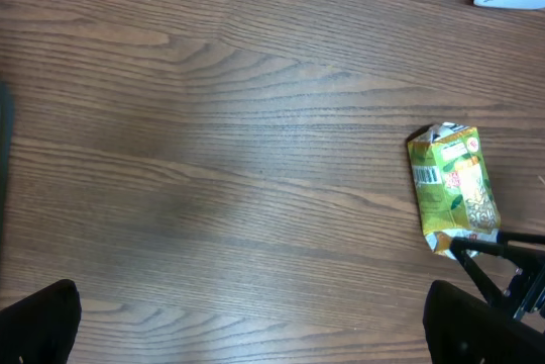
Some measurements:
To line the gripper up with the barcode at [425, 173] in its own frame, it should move 18.3 cm to the right and 6.5 cm down.
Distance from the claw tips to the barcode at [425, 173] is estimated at 30.3 cm.
